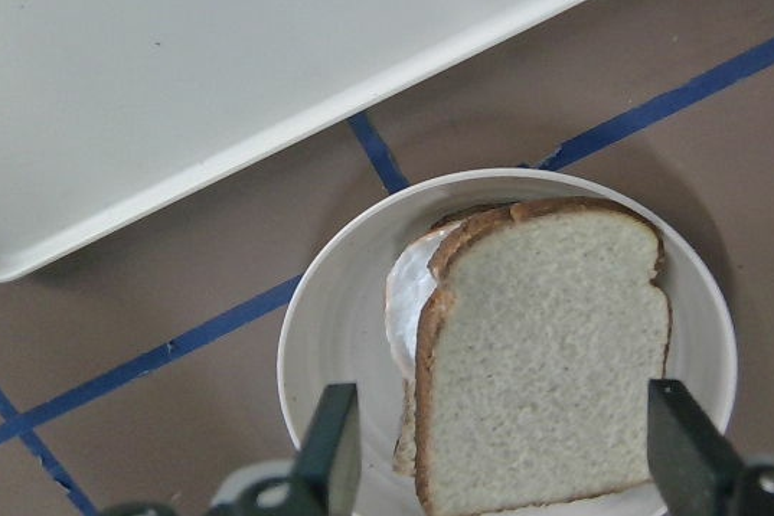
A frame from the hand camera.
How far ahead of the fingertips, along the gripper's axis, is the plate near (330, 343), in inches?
About 5.6 inches along the axis.
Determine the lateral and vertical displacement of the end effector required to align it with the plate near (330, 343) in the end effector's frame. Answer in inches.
The in-plane displacement from the gripper axis to the plate near (330, 343) amounts to 2.7 inches to the left and 1.5 inches down.
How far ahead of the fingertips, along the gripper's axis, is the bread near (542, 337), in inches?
About 4.1 inches along the axis.
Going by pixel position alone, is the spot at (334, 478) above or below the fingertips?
In the photo, the spot at (334, 478) is below the fingertips.
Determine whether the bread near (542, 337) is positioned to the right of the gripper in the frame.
yes
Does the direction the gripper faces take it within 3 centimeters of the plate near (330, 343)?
no
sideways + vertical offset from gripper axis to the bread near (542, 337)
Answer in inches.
Move 1.0 inches to the right and 0.8 inches down.
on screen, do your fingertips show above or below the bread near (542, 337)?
In the 2D image, the fingertips are below the bread near (542, 337).
